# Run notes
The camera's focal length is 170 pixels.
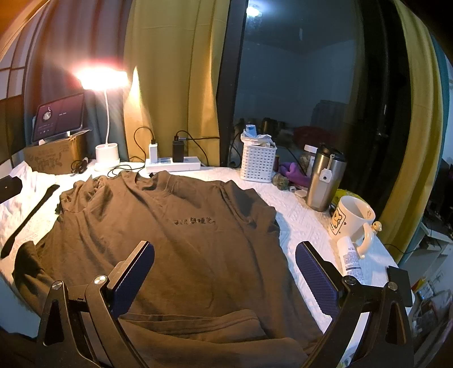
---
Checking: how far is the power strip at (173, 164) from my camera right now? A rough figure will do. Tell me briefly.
54 cm or so.
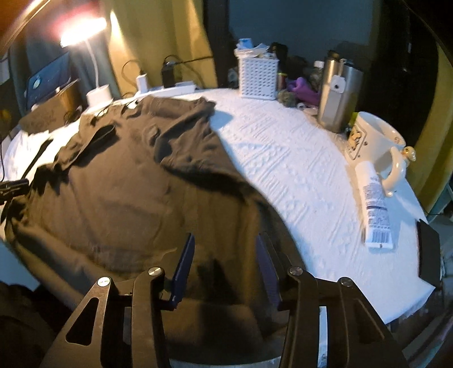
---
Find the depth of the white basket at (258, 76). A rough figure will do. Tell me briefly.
Roughly 36 cm.
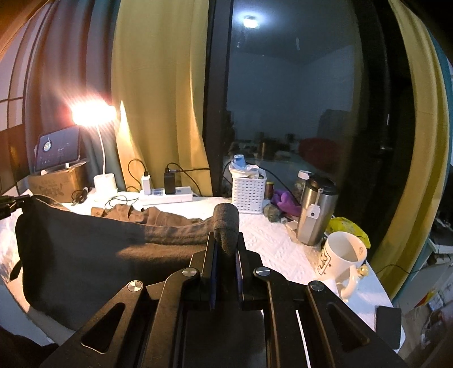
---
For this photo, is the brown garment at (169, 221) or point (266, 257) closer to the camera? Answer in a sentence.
Point (266, 257) sits closer.
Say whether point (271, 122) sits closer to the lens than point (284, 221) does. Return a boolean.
false
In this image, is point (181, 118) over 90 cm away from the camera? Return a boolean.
false
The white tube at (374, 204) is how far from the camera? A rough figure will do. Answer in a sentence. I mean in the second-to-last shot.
That's 15 cm.
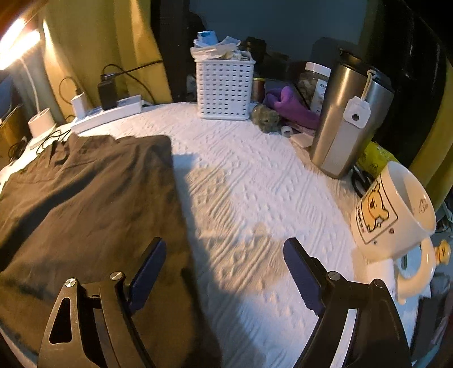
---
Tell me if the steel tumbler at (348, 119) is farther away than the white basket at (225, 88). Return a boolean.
false
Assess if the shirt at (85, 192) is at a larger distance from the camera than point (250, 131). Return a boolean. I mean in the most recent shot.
false
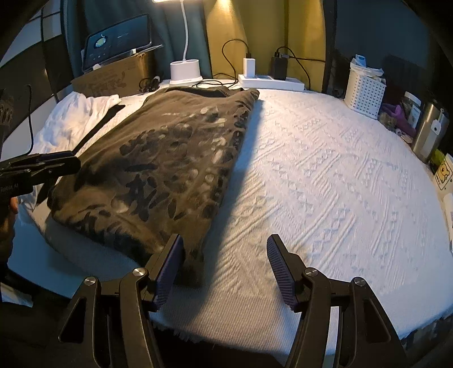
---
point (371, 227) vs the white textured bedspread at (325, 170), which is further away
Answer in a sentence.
The white textured bedspread at (325, 170) is more distant.
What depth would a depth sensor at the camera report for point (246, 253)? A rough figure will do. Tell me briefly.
Estimated at 14 cm.
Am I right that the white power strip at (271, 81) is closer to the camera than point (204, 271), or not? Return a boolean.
false
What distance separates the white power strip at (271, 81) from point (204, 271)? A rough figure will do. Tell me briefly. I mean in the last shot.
47 cm
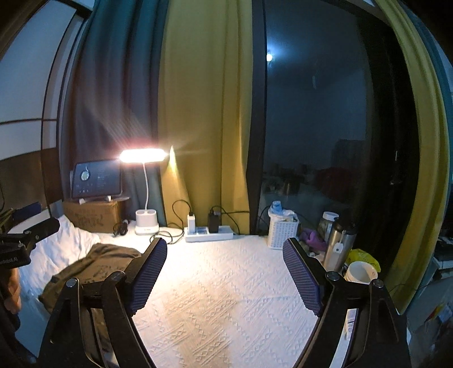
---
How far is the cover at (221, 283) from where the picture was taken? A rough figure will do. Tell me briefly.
Maybe 43 cm.
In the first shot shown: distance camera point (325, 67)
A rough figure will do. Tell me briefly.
57 cm.
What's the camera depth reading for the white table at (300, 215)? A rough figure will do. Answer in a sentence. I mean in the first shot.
It's about 40 cm away.
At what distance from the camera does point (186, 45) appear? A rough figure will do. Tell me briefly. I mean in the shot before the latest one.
Estimated at 38 cm.
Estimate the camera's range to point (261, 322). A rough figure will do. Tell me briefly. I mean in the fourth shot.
Somewhere near 11 cm.
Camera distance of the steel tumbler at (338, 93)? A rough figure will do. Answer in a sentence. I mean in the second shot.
I'd estimate 22 cm.
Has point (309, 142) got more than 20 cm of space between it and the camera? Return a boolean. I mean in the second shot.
true
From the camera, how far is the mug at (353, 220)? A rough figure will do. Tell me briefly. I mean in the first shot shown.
27 cm, roughly.
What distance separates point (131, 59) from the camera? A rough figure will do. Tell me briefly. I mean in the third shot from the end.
Depth: 25 cm.
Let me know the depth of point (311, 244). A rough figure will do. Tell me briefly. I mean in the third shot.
Estimated at 38 cm.
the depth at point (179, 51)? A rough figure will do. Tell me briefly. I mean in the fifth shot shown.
Maybe 41 cm.
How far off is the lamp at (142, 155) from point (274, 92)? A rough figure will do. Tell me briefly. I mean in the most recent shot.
Approximately 55 cm.
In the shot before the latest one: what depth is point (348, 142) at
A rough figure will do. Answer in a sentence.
It's roughly 24 cm from the lens.
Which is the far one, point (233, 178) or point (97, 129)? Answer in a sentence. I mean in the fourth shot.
The more distant is point (97, 129).
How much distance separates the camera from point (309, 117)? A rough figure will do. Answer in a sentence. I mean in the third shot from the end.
I'd estimate 26 cm.
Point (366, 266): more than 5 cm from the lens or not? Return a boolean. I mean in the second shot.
true
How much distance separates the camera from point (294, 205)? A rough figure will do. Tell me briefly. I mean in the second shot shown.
18 cm, roughly.
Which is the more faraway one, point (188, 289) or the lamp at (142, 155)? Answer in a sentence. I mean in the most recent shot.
That would be the lamp at (142, 155).
